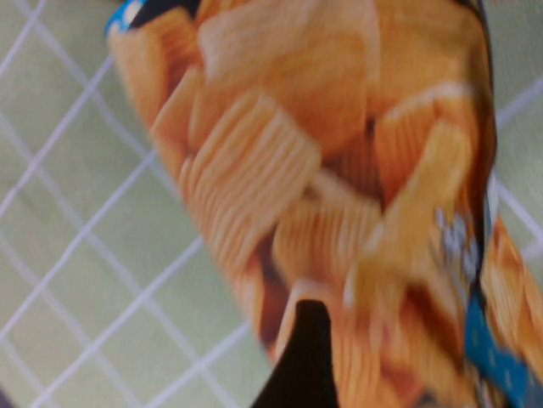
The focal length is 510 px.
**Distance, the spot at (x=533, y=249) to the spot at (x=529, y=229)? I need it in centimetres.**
0.7cm

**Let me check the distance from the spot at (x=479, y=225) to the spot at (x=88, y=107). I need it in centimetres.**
16.9cm

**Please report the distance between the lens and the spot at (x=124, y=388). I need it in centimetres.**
25.8cm

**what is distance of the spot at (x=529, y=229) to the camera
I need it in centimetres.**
17.2cm

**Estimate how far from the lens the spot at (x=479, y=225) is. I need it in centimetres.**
16.2cm

